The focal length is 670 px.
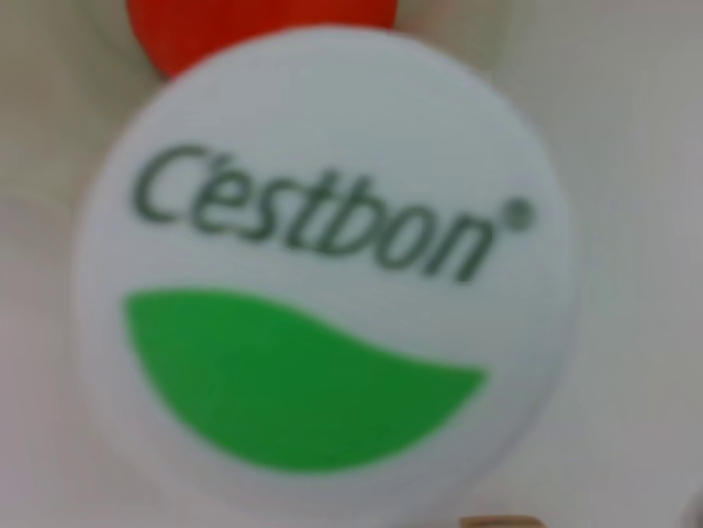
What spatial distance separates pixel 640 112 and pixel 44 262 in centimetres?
20.1

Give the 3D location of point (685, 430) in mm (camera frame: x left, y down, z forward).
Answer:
(-106, 51, 210)

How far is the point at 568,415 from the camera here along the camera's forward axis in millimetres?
211

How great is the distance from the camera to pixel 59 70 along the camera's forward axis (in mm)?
225

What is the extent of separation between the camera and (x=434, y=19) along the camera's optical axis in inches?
8.86

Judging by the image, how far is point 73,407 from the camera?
0.702 feet

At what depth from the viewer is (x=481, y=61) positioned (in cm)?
22.4

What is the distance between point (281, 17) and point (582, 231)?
115mm

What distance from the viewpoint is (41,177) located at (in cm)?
22.2

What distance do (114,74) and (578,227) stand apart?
16.1 centimetres

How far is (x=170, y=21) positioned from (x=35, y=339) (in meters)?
0.109

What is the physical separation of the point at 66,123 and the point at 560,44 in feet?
0.544

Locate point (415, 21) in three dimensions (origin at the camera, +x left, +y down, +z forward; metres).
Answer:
(-0.024, -0.082, 0.224)

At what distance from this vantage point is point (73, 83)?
0.737 feet

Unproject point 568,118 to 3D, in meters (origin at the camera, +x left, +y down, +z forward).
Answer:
(-0.074, -0.049, 0.221)

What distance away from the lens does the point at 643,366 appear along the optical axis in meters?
0.212

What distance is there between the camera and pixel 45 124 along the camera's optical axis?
0.223m

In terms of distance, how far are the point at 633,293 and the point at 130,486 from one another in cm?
17.0
